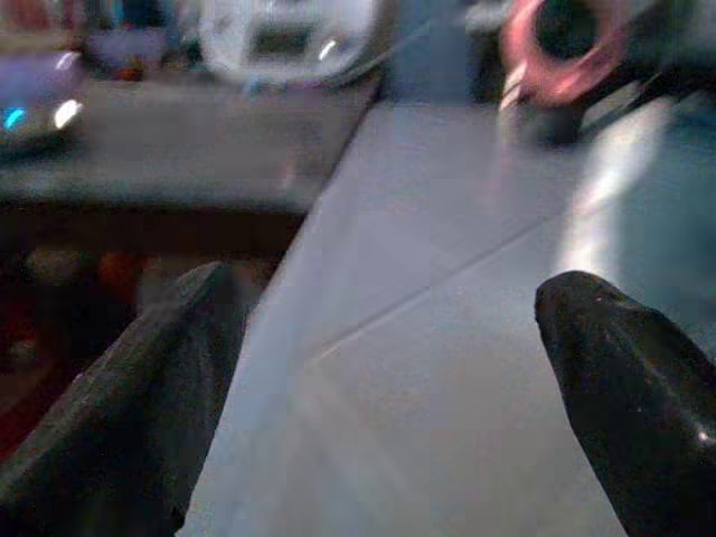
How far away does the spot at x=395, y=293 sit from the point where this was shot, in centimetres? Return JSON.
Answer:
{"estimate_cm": 22.0}
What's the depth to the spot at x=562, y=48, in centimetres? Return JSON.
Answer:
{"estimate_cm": 52.9}
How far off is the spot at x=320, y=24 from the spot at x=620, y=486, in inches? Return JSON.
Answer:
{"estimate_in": 29.7}
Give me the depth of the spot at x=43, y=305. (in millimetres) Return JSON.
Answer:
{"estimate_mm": 850}
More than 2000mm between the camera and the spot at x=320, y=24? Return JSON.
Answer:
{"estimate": false}
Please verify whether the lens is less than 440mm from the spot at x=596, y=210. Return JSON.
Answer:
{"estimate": true}
